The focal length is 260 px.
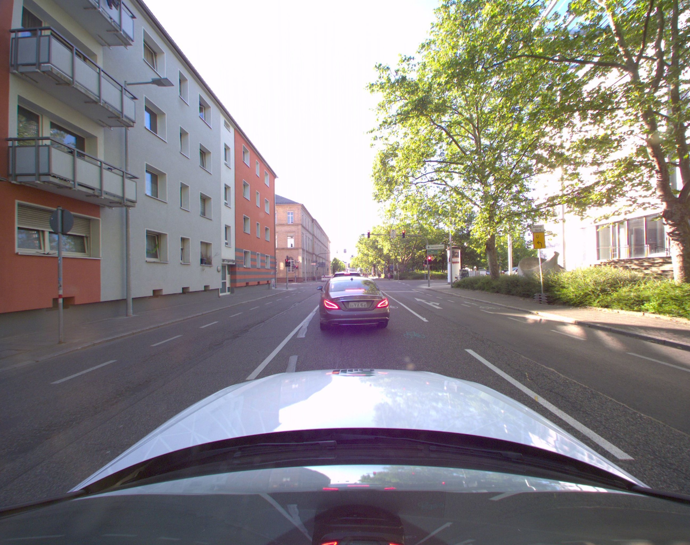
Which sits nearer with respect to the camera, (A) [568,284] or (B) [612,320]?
(B) [612,320]

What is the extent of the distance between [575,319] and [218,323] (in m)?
11.3

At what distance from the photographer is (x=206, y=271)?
15.0m

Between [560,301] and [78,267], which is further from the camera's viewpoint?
[560,301]

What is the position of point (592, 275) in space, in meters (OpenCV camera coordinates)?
(9.29, 0.18, 9.89)

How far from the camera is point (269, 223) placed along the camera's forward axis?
87.1ft

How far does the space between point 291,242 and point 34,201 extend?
146 ft

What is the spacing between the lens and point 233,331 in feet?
23.6

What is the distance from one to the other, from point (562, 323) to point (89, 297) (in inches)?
585

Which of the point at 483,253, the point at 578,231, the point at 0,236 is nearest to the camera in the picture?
the point at 0,236

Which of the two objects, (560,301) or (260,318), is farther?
(560,301)

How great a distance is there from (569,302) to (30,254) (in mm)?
18007

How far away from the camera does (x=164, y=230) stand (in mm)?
11670

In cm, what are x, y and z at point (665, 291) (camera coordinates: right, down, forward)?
(918, 58, 751)

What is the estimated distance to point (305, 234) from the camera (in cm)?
4549

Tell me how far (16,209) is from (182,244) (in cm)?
686

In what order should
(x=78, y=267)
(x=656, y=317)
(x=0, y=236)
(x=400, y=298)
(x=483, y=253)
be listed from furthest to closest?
1. (x=483, y=253)
2. (x=400, y=298)
3. (x=78, y=267)
4. (x=656, y=317)
5. (x=0, y=236)

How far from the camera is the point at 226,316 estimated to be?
10.1 m

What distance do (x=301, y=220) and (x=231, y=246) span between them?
92.1 ft

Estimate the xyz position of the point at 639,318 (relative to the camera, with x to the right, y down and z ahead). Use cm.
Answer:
(817, 133, 728)

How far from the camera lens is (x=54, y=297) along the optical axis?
24.1ft

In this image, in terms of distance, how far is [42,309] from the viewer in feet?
23.7

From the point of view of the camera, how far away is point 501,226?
1840 centimetres
